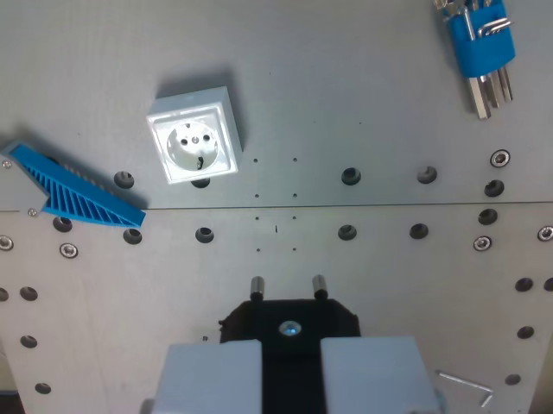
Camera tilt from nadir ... 28°
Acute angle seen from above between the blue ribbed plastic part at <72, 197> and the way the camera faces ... 55°
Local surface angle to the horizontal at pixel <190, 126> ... 44°
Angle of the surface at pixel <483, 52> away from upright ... 81°
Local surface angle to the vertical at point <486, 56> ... 79°
